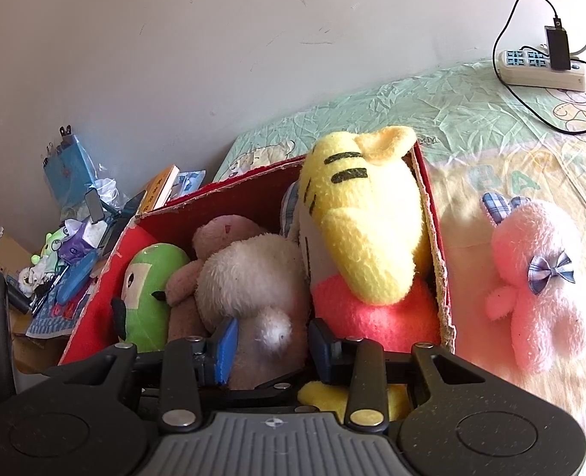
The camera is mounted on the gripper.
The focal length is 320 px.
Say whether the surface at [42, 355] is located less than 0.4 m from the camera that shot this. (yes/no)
No.
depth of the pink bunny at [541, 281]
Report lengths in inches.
Approximately 6.7 in.
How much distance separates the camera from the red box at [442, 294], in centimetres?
Approximately 12.5 cm.
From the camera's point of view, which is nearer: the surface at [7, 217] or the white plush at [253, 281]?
The white plush at [253, 281].
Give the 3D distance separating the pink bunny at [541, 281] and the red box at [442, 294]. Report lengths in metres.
Approximately 0.118 m.
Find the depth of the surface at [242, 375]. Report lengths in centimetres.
Approximately 15.4 cm.
